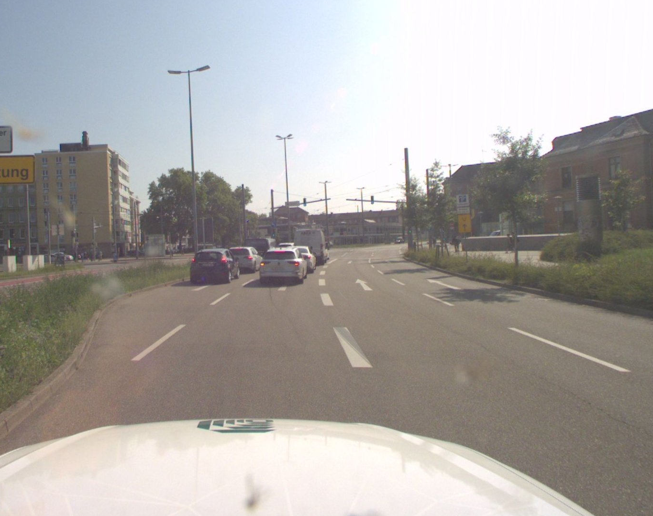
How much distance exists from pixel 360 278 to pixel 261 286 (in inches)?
212

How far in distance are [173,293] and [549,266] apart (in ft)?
38.1

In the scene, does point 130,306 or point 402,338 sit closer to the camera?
point 402,338

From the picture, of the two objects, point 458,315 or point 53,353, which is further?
point 458,315

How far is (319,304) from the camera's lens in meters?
12.3

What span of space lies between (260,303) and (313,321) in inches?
120

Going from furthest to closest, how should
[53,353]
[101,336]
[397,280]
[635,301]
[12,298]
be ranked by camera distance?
[397,280] → [635,301] → [12,298] → [101,336] → [53,353]

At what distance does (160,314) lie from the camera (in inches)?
393

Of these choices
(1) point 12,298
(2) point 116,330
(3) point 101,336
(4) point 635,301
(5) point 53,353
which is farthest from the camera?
(4) point 635,301

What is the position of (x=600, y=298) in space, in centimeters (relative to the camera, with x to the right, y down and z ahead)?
(623, 93, 1270)

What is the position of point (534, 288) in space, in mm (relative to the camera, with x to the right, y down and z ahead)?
(5867, 854, 15417)

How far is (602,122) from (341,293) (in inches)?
2328

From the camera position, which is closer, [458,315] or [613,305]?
[458,315]

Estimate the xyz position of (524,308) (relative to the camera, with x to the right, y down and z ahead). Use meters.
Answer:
(4.25, 1.09, 11.70)

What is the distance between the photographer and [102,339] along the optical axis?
716cm

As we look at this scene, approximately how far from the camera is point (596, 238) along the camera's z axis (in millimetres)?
25841

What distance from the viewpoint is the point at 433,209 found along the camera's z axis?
30.5m

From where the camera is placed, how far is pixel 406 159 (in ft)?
162

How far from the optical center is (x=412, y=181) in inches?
1609

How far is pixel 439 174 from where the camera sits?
98.4 ft

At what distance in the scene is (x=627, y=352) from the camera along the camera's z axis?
24.1 ft

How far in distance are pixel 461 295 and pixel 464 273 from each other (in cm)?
817

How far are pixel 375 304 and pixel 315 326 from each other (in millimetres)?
3730
